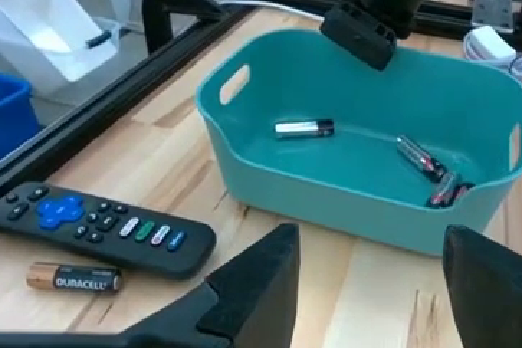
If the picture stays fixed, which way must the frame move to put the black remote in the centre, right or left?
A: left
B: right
A
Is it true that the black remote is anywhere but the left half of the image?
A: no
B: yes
A
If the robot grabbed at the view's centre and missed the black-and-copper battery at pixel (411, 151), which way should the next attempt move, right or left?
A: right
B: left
A
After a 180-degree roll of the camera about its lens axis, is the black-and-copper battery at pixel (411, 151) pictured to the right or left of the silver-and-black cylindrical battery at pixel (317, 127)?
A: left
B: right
A
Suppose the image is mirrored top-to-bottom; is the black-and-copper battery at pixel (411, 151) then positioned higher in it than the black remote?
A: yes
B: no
B
